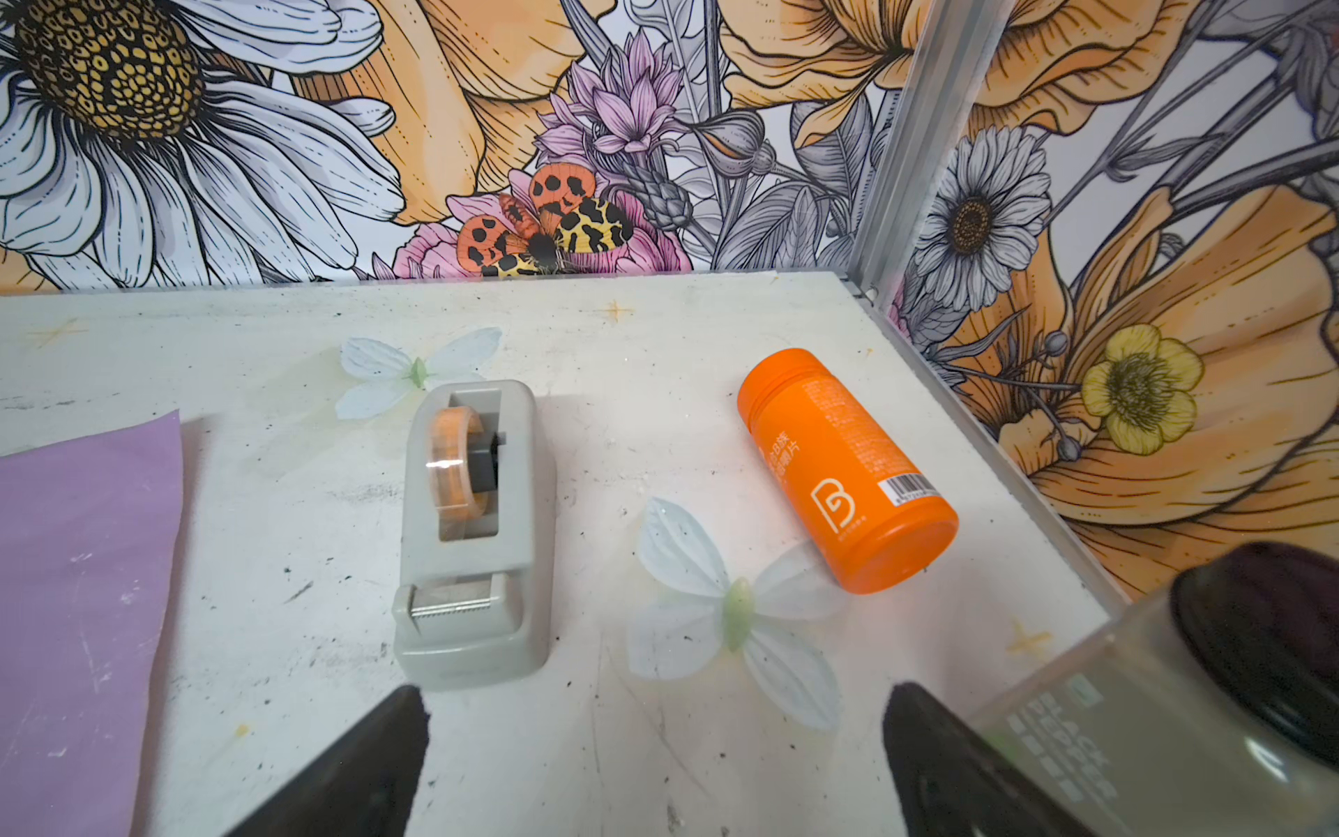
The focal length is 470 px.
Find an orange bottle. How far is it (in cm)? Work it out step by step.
Position in the image: (876, 515)
Edge pixels: (793, 507), (882, 430)
Size in the image = sqrt((882 - 793)^2 + (507 - 430)^2) = 118 px
Real size ≈ 4.9 cm
Depth = focal length * real size / size in the image = 470 * 4.9 / 118 = 19.5 cm
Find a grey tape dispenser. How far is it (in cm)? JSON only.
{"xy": [481, 478], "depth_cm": 18.9}
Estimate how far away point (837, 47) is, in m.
0.352
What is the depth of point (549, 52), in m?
0.330
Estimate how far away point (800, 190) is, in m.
0.420
